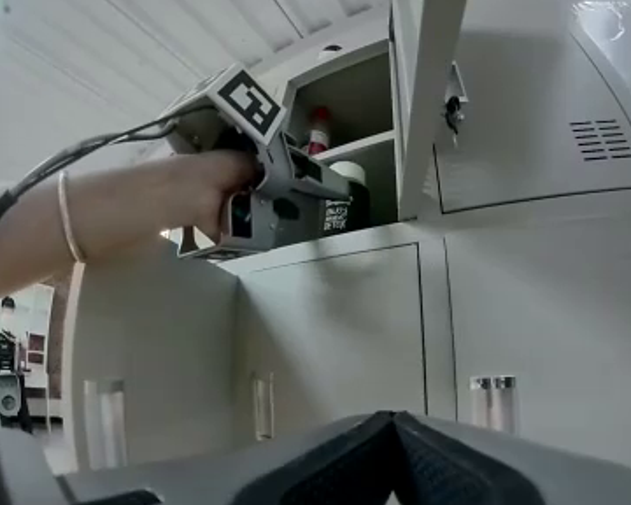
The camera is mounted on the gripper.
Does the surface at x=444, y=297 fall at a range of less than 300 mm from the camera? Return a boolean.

true

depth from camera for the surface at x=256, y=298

Estimated at 397 mm.

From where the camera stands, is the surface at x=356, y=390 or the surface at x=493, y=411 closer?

The surface at x=493, y=411 sits closer.

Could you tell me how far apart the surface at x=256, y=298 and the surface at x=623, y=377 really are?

449 mm

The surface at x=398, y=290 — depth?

274 mm.

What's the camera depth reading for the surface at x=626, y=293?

Approximately 132 mm.

